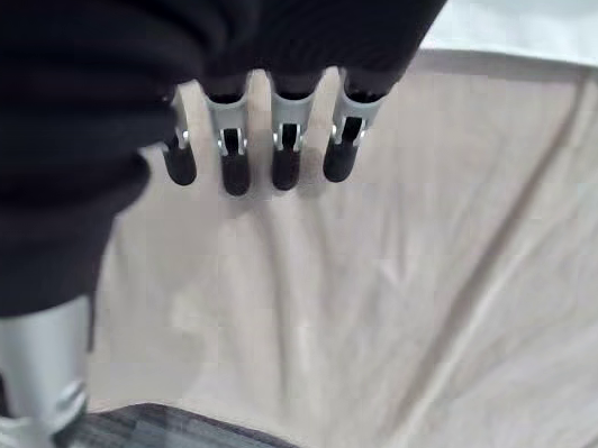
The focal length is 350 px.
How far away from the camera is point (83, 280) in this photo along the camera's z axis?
62 mm

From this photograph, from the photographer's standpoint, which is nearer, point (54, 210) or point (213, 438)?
point (54, 210)

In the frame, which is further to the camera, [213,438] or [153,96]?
[213,438]

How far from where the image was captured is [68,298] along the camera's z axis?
0.06 metres

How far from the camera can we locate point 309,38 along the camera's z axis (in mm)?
65

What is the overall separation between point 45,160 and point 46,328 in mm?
31

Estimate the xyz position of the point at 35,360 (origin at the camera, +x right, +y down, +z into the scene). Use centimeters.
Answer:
(-4.8, 2.5, 6.0)

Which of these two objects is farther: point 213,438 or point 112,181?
point 213,438

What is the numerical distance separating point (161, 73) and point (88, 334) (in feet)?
0.17

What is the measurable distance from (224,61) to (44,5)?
31 millimetres

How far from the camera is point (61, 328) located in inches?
2.40

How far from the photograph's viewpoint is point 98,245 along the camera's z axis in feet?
0.20

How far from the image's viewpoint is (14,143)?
4.5cm

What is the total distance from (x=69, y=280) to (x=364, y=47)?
0.07 m

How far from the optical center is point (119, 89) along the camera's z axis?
2.05 inches

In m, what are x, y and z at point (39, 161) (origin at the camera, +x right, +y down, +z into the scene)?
(-0.036, -0.009, 0.048)

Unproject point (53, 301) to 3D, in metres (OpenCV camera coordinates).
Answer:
(-0.042, 0.013, 0.058)

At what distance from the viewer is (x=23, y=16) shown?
0.135ft

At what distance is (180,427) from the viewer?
0.40m

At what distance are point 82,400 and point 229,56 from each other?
0.253 feet
